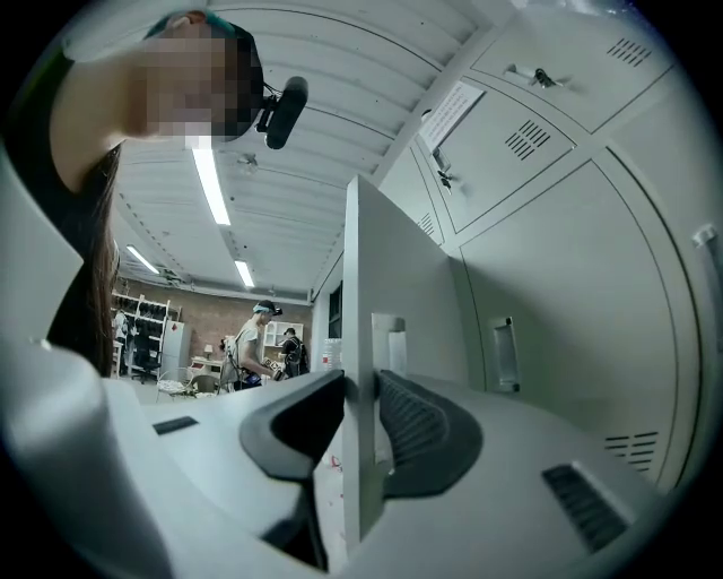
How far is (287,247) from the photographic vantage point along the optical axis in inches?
110.54

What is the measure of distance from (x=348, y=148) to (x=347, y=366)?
1.858m

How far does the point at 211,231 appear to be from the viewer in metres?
2.157

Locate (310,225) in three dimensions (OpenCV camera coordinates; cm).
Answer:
(-73.6, -89.1, 236.3)

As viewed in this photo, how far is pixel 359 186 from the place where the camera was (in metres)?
0.147

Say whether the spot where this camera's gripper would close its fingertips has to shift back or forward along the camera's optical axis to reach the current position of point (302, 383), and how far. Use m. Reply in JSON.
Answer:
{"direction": "back", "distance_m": 0.025}

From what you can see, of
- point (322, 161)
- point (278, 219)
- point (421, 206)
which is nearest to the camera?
point (421, 206)

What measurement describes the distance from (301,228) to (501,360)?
8.702 ft

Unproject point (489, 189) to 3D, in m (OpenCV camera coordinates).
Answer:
(0.230, -0.173, 0.235)

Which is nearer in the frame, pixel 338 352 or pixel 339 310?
pixel 338 352

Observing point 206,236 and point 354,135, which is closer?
point 354,135

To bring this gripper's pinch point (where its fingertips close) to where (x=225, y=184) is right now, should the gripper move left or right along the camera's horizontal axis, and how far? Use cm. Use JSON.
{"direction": "left", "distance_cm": 158.6}

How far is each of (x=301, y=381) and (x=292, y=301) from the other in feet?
15.589

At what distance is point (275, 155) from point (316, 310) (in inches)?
135.21

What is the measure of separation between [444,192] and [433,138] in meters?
0.207

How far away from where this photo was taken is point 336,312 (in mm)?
3752

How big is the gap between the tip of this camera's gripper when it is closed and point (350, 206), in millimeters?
131

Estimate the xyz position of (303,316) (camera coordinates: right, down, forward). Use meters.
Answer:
(-1.590, 0.833, 4.572)

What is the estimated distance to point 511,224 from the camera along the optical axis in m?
0.202

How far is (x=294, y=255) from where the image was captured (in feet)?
9.993

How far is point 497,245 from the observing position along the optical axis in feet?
0.737

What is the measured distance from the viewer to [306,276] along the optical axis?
3914 millimetres

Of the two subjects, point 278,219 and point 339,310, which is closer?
point 278,219

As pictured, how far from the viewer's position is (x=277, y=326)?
4278 millimetres

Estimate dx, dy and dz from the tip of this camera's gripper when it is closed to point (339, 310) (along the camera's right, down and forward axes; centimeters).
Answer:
(-44.4, 47.0, 352.9)

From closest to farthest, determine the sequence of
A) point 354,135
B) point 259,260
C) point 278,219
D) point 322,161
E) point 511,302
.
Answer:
1. point 511,302
2. point 354,135
3. point 322,161
4. point 278,219
5. point 259,260

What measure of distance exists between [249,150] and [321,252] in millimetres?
1992
